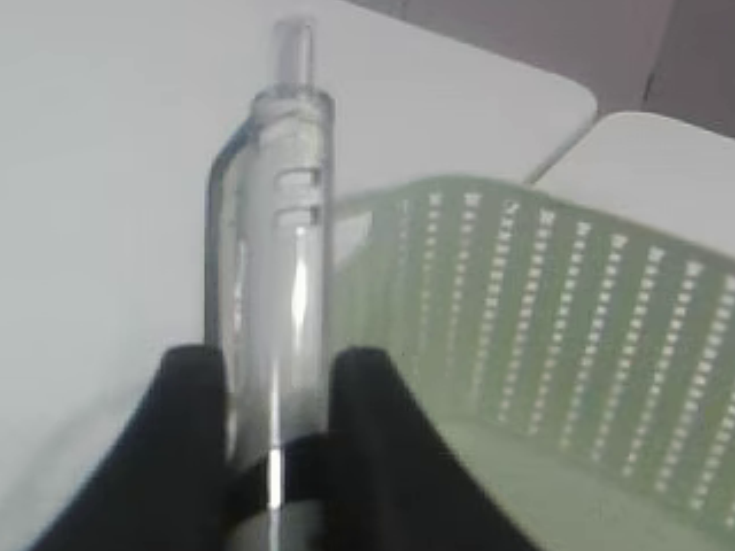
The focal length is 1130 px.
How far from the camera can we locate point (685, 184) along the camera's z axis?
1.872 feet

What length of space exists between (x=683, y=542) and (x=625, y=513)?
0.059ft

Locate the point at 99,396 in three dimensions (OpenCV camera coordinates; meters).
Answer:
(-0.093, 0.042, 0.392)

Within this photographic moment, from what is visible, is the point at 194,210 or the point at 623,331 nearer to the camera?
the point at 623,331

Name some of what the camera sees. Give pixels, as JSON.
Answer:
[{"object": "clear pen", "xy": [279, 244]}]

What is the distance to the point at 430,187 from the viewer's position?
14.41 inches

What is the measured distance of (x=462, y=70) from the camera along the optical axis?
0.648 metres

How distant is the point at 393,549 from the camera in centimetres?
8.4

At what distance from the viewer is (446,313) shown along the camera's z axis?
38.7cm

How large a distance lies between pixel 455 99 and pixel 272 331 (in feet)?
1.690

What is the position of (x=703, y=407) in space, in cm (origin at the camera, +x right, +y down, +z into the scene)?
(10.2, 3.9, 36.8)

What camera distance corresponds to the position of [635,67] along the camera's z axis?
1683mm

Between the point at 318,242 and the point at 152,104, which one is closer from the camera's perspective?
the point at 318,242

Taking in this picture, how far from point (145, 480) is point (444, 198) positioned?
28.4cm

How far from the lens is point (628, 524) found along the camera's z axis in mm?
378

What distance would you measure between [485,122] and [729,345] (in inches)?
10.42

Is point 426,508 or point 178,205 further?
point 178,205

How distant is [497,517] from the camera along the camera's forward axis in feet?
0.294
